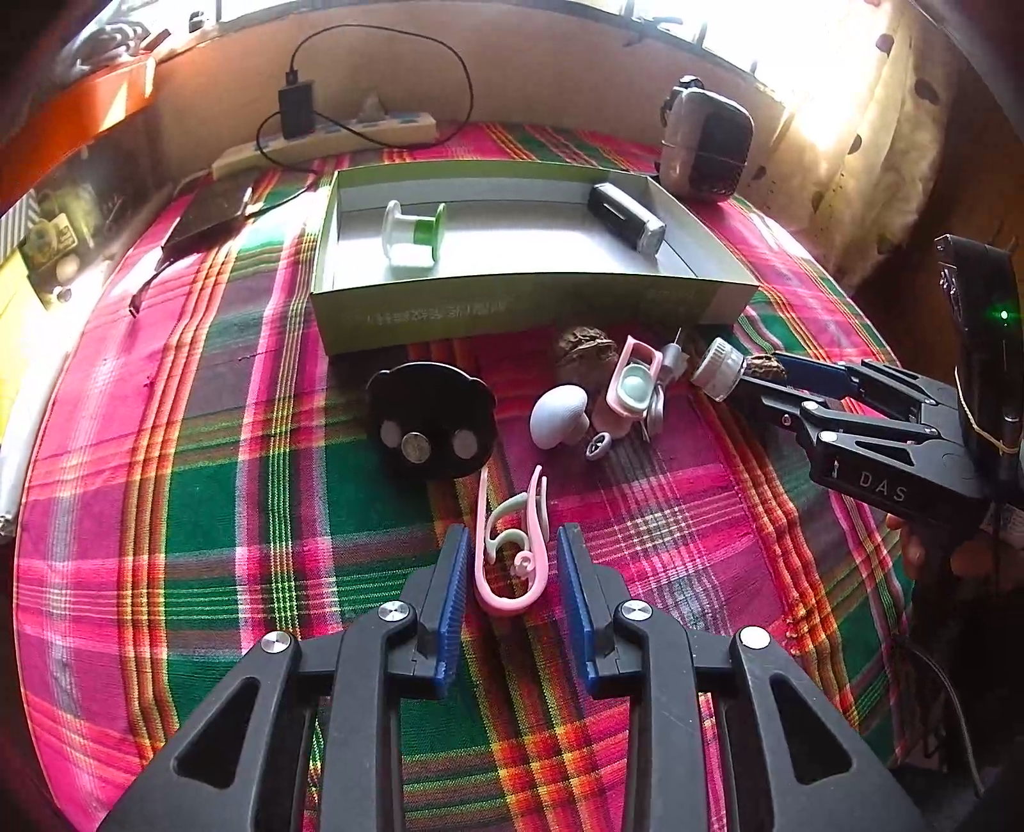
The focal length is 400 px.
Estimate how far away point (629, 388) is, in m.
0.147
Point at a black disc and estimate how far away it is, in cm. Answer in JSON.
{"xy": [430, 420], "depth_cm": 12.8}
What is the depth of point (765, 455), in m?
0.169
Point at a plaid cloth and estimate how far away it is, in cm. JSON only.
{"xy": [191, 486], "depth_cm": 12.1}
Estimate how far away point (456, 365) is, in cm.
16.9
